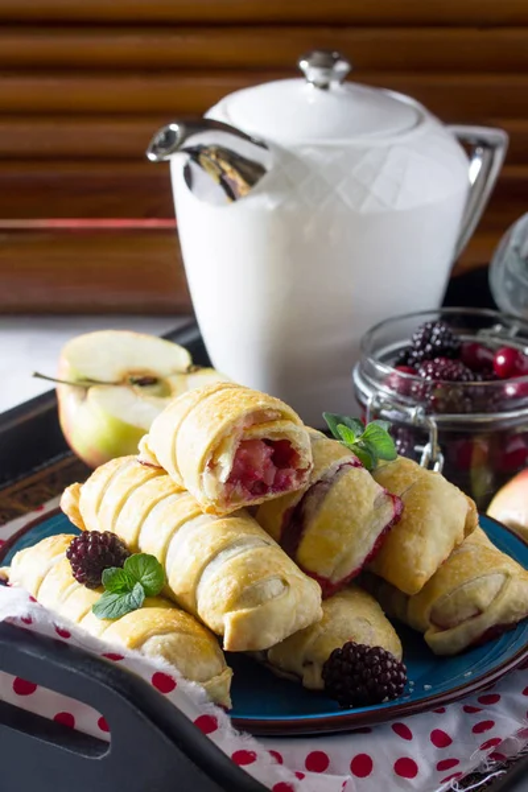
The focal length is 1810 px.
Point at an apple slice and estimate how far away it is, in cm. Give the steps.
Pixel: (119, 390)
Opposite edges: (62, 428), (182, 347)
Apparent size = sqrt((182 - 62)**2 + (428 - 347)**2) = 145 px
Physical size ~ 6.4 cm
Depth = focal length * physical size / apparent size = 1810 * 6.4 / 145 = 79.9 cm
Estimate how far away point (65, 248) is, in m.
1.04
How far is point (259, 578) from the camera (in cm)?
61.8
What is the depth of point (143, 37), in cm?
101.5
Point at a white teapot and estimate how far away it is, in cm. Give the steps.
Pixel: (320, 225)
Opposite edges: (219, 367), (407, 98)
Apparent size = sqrt((407 - 219)**2 + (367 - 98)**2) = 328 px
Physical size ~ 15.1 cm
Depth = focal length * physical size / apparent size = 1810 * 15.1 / 328 = 83.3 cm
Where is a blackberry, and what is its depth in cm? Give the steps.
Pixel: (363, 675)
Opposite edges: (322, 673), (405, 677)
Apparent size = sqrt((405 - 322)**2 + (677 - 673)**2) = 83 px
Physical size ~ 2.8 cm
Depth = focal length * physical size / apparent size = 1810 * 2.8 / 83 = 61.1 cm
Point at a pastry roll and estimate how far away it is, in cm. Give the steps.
Pixel: (201, 555)
Opposite edges: (90, 478), (306, 626)
Apparent size = sqrt((306 - 90)**2 + (626 - 478)**2) = 262 px
Physical size ~ 9.1 cm
Depth = focal length * physical size / apparent size = 1810 * 9.1 / 262 = 62.9 cm
